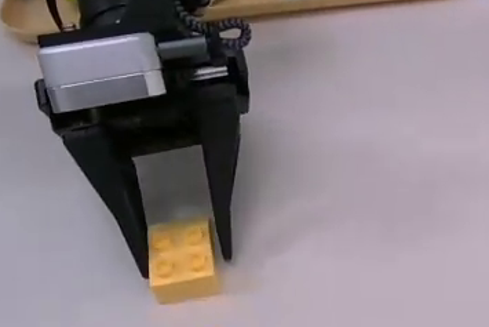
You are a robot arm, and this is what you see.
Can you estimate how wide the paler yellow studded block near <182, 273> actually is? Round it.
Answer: 0.03m
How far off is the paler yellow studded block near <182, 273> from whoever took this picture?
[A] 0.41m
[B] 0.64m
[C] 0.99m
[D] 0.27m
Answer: D
